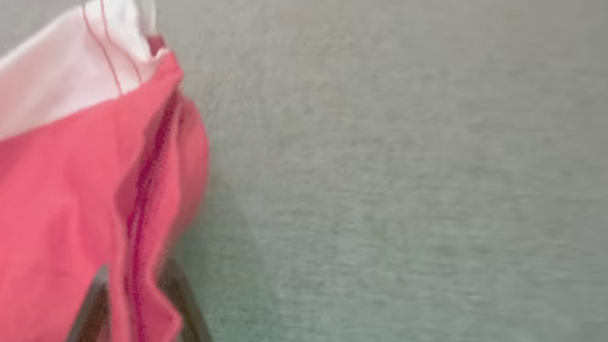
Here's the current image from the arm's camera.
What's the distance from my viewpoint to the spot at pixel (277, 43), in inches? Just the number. 7.8
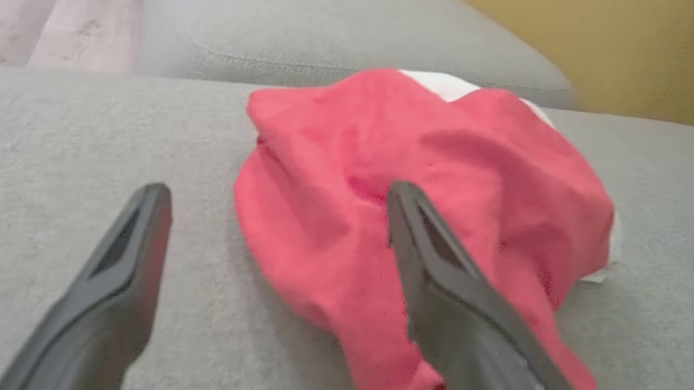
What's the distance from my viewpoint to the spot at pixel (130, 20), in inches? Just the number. 59.4
